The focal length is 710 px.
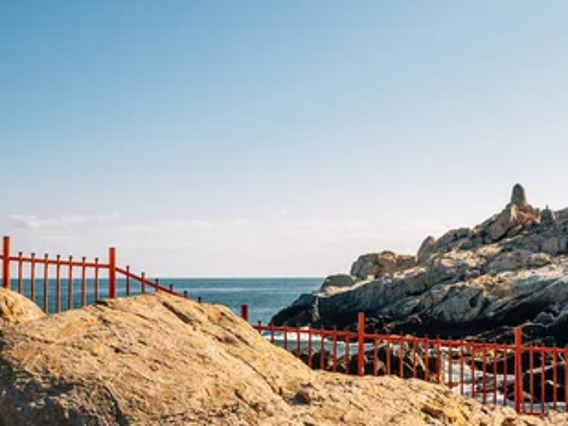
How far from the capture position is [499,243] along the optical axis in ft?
183

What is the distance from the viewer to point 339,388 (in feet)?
24.8

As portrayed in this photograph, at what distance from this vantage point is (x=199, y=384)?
6.72 m

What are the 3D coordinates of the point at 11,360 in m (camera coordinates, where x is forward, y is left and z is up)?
(6.63, 2.49, -1.37)

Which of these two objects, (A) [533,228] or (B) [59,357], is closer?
(B) [59,357]

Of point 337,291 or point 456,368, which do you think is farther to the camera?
point 337,291

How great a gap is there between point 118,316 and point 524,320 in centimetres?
3862

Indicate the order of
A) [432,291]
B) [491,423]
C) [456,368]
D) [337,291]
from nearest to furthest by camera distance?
[491,423] → [456,368] → [432,291] → [337,291]

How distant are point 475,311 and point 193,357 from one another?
3945cm

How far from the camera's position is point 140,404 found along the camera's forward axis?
6.34 metres

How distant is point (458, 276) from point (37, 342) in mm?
46181

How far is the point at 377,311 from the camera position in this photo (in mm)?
51936

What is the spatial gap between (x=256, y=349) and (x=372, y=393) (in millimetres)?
1457

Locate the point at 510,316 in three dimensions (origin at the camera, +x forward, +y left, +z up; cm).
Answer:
(4276, -1410, -648)

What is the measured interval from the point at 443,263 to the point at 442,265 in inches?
11.2

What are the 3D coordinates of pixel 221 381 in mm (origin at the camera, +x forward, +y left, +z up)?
(6895, 606, -1653)

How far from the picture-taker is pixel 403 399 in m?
7.51

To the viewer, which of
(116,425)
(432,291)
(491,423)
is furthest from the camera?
(432,291)

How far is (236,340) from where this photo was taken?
8171 mm

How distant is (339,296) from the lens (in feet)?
186

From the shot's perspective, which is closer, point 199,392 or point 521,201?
point 199,392

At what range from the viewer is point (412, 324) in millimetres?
46838

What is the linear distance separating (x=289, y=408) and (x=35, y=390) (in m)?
2.35
